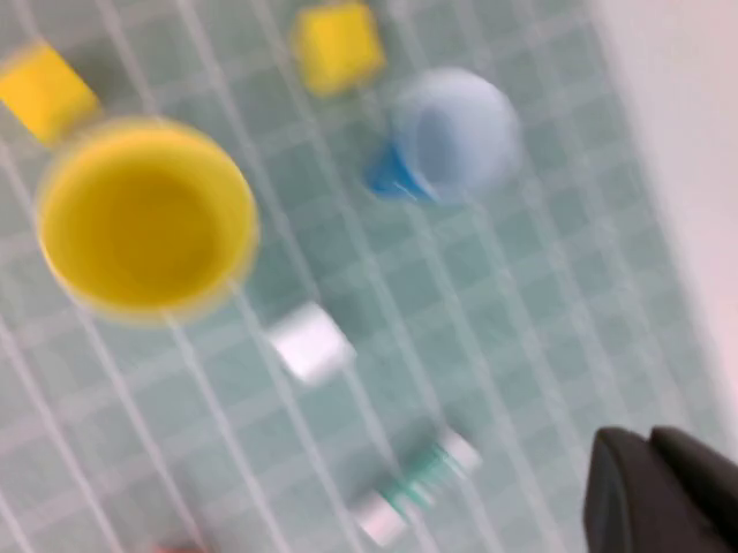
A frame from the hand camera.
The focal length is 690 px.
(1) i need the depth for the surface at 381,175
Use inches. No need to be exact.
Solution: 16 inches
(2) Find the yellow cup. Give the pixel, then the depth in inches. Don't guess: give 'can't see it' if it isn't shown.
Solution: 143,219, 14 inches
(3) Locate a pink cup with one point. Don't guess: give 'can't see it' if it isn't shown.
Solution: can't see it
